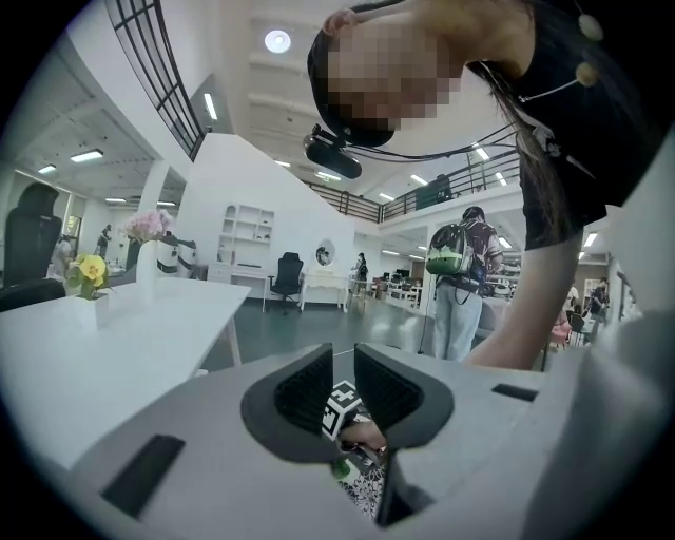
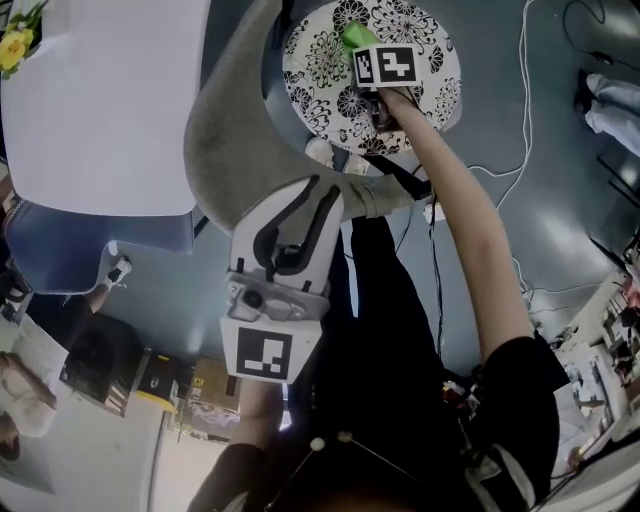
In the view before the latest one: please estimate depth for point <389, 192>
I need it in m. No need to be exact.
7.9 m
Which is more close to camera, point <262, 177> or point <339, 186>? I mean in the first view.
point <262, 177>
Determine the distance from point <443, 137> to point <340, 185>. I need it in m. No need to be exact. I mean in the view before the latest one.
5.6 m
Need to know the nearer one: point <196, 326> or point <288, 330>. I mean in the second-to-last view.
point <196, 326>
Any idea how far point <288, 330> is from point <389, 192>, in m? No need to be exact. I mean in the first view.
8.3 m
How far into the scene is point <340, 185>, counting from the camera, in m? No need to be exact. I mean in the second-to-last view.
8.1 m
